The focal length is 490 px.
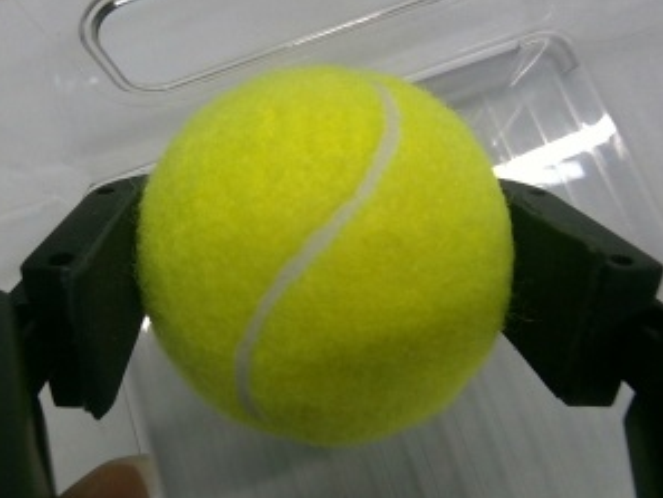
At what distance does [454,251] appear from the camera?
0.263 feet

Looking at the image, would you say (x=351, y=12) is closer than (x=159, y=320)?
No

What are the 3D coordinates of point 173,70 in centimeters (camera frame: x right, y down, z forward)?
(-4.8, -5.4, 14.3)

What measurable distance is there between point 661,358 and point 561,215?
0.094 ft

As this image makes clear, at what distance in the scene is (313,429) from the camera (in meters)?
0.085

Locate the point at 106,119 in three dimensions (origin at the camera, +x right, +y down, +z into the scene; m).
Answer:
(-0.070, -0.040, 0.143)

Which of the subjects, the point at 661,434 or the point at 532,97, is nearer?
the point at 661,434

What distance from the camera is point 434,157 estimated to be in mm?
81

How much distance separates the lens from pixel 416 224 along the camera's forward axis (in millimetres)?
77

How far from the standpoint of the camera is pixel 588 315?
0.268 ft

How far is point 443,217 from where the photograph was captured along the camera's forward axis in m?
0.079

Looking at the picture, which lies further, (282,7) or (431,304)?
(282,7)

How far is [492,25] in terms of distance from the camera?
144mm

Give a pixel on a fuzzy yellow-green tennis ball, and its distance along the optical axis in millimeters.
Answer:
(324,253), 74 millimeters

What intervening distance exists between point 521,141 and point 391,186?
7.7 centimetres

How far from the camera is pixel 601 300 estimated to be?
8.0 cm

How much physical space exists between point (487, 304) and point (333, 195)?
0.110 ft

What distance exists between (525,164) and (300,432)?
9.5cm
